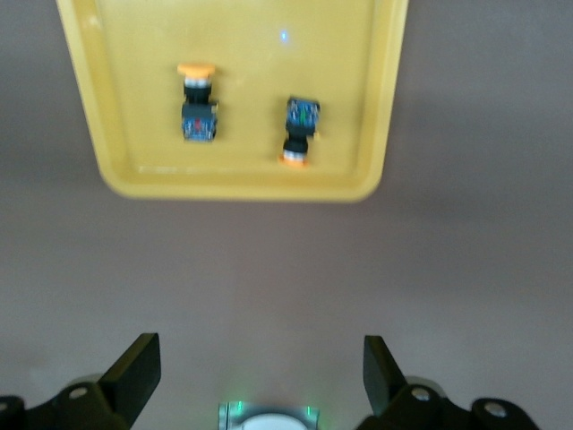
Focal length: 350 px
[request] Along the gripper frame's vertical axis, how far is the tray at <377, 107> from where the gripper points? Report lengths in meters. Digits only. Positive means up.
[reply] +0.154
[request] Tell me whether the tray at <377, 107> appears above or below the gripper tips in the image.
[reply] above
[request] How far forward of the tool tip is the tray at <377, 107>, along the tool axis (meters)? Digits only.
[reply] 0.238
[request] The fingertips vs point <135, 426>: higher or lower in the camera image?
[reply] higher
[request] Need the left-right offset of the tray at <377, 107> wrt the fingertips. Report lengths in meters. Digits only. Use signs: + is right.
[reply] +0.111
